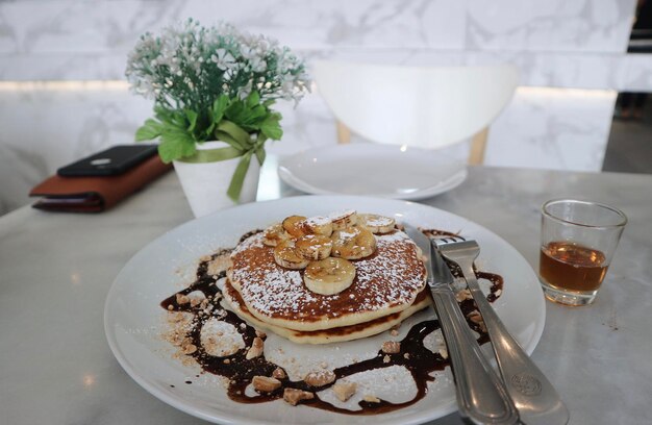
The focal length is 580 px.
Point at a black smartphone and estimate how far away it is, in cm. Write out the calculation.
Pixel: (109, 161)
Endpoints: (56, 173), (156, 148)
Apparent size = √((156 − 56)² + (173 − 148)²) = 103 px
True size ≈ 10.7 cm
Depth = focal length × true size ÷ apparent size = 580 × 10.7 ÷ 103 = 60.3 cm
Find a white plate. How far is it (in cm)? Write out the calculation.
Pixel: (372, 172)
Endpoints: (278, 168), (466, 174)
Apparent size = √((466 − 278)² + (174 − 168)²) = 188 px
True size ≈ 19.9 cm
Depth = focal length × true size ÷ apparent size = 580 × 19.9 ÷ 188 = 61.4 cm
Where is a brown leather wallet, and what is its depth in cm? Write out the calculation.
Pixel: (95, 189)
Endpoints: (32, 205), (171, 168)
Apparent size = √((171 − 32)² + (205 − 168)²) = 144 px
True size ≈ 13.8 cm
Depth = focal length × true size ÷ apparent size = 580 × 13.8 ÷ 144 = 55.6 cm
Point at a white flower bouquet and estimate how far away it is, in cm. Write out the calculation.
Pixel: (214, 92)
Endpoints: (126, 75), (295, 102)
Apparent size = √((295 − 126)² + (102 − 75)²) = 171 px
True size ≈ 14.3 cm
Depth = focal length × true size ÷ apparent size = 580 × 14.3 ÷ 171 = 48.5 cm
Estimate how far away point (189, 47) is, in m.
0.46
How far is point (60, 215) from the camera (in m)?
0.55
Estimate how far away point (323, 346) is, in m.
0.36
